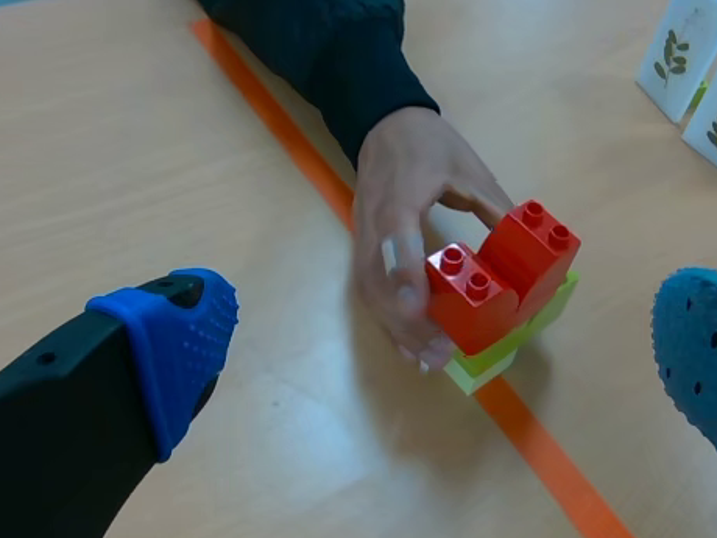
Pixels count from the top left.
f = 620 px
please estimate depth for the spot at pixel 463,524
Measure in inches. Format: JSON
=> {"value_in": 11.0}
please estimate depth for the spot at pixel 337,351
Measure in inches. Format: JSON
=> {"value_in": 13.0}
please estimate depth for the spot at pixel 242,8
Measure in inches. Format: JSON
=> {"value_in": 17.7}
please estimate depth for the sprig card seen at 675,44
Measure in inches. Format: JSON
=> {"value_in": 18.0}
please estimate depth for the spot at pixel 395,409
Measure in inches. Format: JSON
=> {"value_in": 12.2}
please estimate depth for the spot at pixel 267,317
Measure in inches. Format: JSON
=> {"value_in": 13.4}
